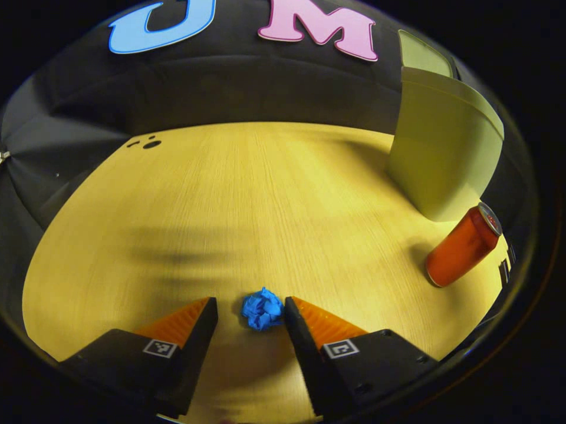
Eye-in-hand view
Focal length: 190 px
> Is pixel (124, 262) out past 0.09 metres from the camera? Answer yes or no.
Yes.
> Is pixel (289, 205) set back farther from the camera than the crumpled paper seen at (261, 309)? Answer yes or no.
Yes.
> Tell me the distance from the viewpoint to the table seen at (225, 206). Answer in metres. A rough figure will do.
0.24 metres.
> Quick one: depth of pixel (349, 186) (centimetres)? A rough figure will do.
31 centimetres.
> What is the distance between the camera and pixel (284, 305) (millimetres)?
152 millimetres.
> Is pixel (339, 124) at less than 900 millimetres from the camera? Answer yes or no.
Yes.
